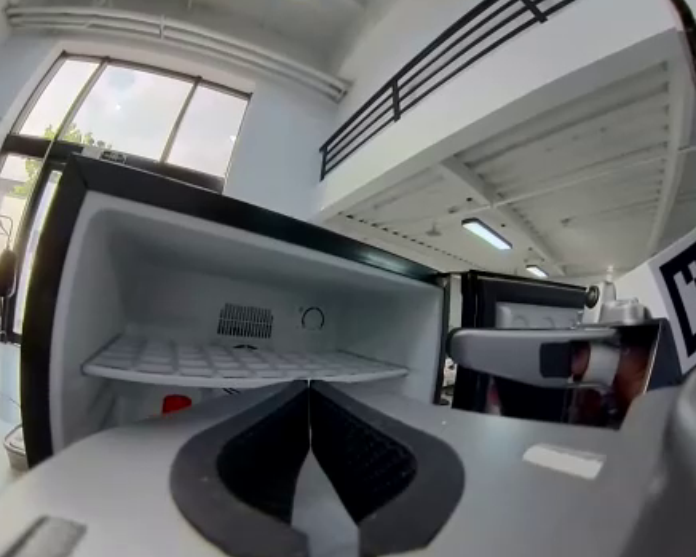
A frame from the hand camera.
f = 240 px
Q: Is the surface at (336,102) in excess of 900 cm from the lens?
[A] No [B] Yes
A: A
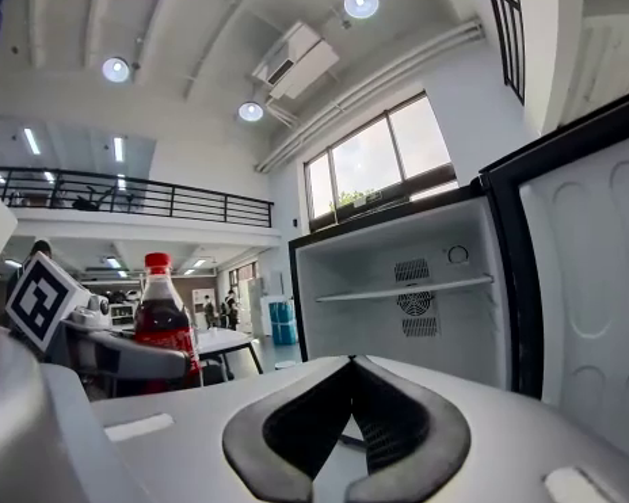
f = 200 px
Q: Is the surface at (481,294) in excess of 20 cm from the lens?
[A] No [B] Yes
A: B
